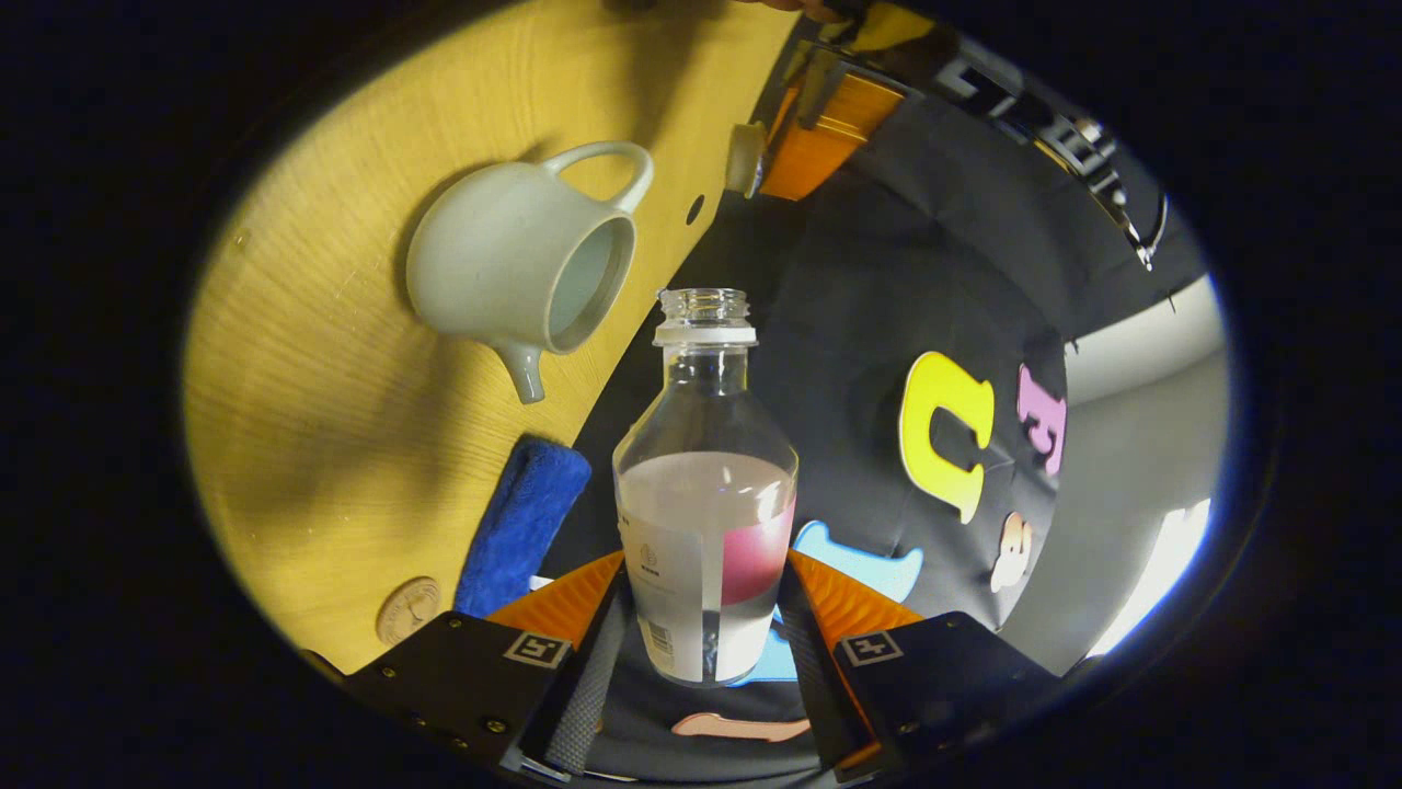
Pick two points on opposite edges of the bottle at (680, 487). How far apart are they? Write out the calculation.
Actual size ≈ 5.2 cm
Opposite edges: (616, 487), (795, 487)
Apparent size = 795 − 616 = 179 px
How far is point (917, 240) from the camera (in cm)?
52.1
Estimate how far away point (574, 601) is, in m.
0.09
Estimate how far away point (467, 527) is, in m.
0.23
